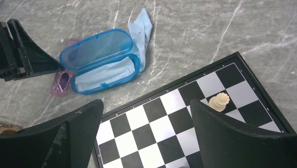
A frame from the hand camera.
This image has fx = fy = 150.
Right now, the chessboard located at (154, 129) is 131 mm from the gripper tips.
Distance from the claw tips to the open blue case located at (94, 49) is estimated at 224 mm.
